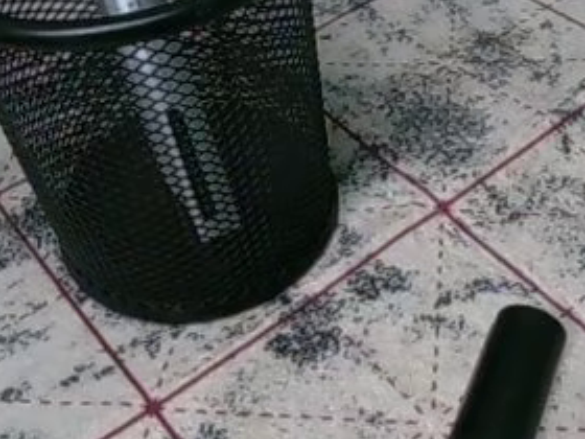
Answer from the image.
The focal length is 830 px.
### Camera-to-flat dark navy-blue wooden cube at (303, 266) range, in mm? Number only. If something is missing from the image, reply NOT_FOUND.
NOT_FOUND

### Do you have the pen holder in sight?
yes

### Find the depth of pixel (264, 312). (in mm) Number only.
229

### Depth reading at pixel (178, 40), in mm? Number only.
165

